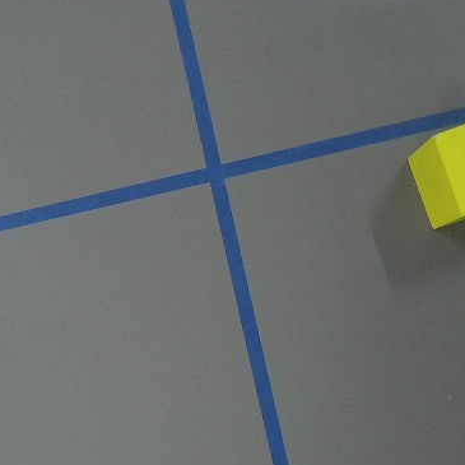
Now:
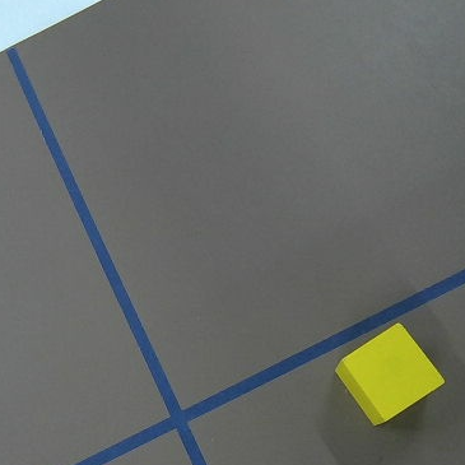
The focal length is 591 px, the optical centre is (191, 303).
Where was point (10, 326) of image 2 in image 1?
[36, 18]
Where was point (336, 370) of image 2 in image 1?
[410, 156]
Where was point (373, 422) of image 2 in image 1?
[434, 223]
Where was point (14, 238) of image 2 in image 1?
out of view
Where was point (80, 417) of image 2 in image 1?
[102, 145]
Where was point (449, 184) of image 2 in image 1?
out of view
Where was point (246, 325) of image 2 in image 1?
[319, 83]
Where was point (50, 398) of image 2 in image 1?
[70, 115]
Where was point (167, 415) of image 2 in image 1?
[203, 167]
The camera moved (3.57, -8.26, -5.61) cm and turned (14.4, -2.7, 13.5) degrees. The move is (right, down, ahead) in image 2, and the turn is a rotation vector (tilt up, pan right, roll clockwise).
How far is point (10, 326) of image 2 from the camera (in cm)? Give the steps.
In image 1: (36, 18)
Lens distortion: small
Without the rotation = (36, 18) rotated by (-14.4, 2.7, -13.5) degrees = (35, 221)
Shift in y = 221 - 326 = -105 px
Pixels from centre = 221 - 303 = -82 px
Depth = (focal length × move down - pixels from centre × move ahead) / shift = (591 × (-8.26) - (-82) × (-5.61)) / (-105) = (-4881.66 - 460.02) / (-105) = -5341.68 / (-105) = 50.9 cm
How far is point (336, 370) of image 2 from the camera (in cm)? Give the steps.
In image 1: (410, 156)
Lens distortion: small
Without the rotation = (410, 156) rotated by (-14.4, 2.7, -13.5) degrees = (410, 256)
Shift in y = 256 - 370 = -114 px
Pixels from centre = 256 - 303 = -47 px
Depth = (focal length × move down - pixels from centre × move ahead) / shift = (591 × (-8.26) - (-47) × (-5.61)) / (-114) = (-4881.66 - 263.67) / (-114) = -5145.33 / (-114) = 45.1 cm
